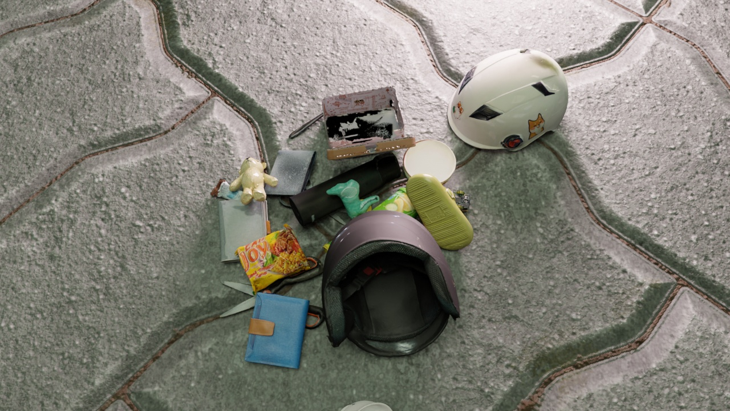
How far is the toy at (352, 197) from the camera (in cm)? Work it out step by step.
Edges: (339, 183), (366, 211)
Real size across the view: about 8.1 cm
Size in pixels = sqrt((366 - 339)^2 + (211 - 183)^2) = 39 px
Focal length: about 520 px
Depth = focal length * real size / size in pixels = 520 * 8.1 / 39 = 108.0 cm
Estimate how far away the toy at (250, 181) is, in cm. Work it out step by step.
Edges: (266, 164), (240, 199)
Real size across the view: about 9.4 cm
Size in pixels = sqrt((266 - 240)^2 + (199 - 164)^2) = 44 px
Depth = focal length * real size / size in pixels = 520 * 9.4 / 44 = 111.1 cm
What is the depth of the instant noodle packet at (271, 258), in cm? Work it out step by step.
Edges: (252, 290), (316, 262)
Real size across the view: about 14.0 cm
Size in pixels = sqrt((316 - 252)^2 + (290 - 262)^2) = 70 px
Depth = focal length * real size / size in pixels = 520 * 14.0 / 70 = 104.0 cm
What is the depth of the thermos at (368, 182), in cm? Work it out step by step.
Edges: (294, 214), (398, 163)
Real size across the view: about 24.6 cm
Size in pixels = sqrt((398 - 294)^2 + (214 - 163)^2) = 116 px
Depth = focal length * real size / size in pixels = 520 * 24.6 / 116 = 110.3 cm
